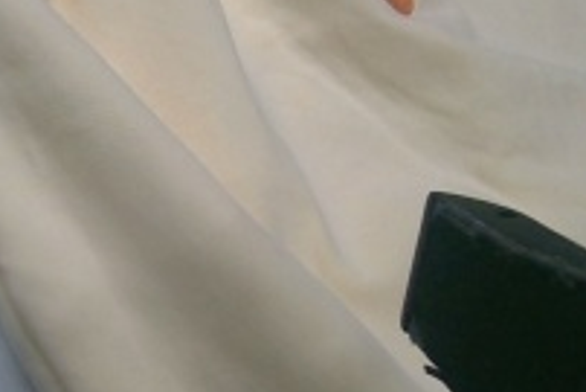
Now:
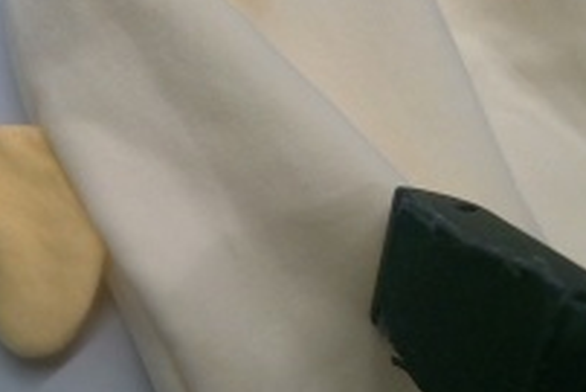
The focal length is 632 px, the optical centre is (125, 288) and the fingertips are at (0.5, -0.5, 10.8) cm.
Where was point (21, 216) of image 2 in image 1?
out of view
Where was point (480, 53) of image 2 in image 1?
[271, 31]
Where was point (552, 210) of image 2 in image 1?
[319, 147]
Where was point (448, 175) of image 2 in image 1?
[219, 134]
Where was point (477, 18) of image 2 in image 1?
[268, 6]
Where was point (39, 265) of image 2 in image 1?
out of view
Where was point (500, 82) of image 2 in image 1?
[286, 53]
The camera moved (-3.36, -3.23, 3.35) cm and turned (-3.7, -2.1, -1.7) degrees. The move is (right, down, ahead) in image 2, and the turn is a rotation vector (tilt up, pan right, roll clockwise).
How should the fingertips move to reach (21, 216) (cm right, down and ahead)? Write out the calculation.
Match in image 1: out of view, so can't triangulate
Depth ≈ 11.6 cm
Right of the camera = (x - centre x) × depth / focal length = (21 - 125) × 11.6 / 632 = -1.9 cm
Down from the camera = (y - centre y) × depth / focal length = (216 - 288) × 11.6 / 632 = -1.3 cm
Offset = (right, down, depth) - fingertips = (-1.9, -1.3, 11.6) - (0.5, -0.5, 10.8) = (-2.4, -0.8, 0.8) cm
Between the fingers? maybe
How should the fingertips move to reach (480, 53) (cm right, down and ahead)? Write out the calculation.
Match in image 1: (271, 31)
Lens distortion: small
Corrected for the turn = (271, 31) rotated by (3.7, 2.1, 1.7) degrees = (309, -16)
Parallax in x = 309 - 480 = -171 px
Pixels from centre = 309 - 125 = 184 px
Depth = (focal length × move right - pixels from centre × move ahead) / parallax = (632 × (-3.36) - 184 × 3.35) / (-171) = (-2123.52 - 616.4) / (-171) = -2739.92 / (-171) = 16.0 cm
Right of the camera = (x - centre x) × depth / focal length = (480 - 125) × 16.0 / 632 = 9.0 cm
Down from the camera = (y - centre y) × depth / focal length = (53 - 288) × 16.0 / 632 = -5.9 cm
Offset = (right, down, depth) - fingertips = (9.0, -5.9, 16.0) - (0.5, -0.5, 10.8) = (8.5, -5.4, 5.2) cm
Between the fingers? no
